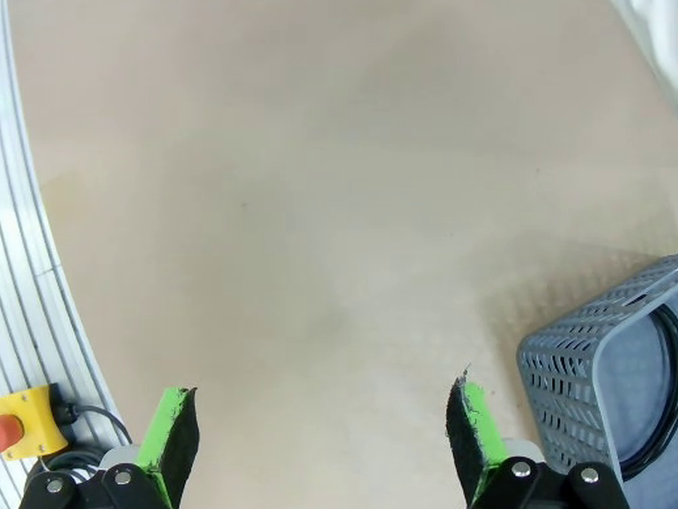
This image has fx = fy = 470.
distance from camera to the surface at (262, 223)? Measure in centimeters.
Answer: 35.3
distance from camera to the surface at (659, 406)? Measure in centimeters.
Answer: 36.3
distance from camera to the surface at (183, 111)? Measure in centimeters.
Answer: 35.7
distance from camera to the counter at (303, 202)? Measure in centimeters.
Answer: 35.7
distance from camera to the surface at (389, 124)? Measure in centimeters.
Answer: 36.9
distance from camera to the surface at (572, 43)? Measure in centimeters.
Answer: 39.5
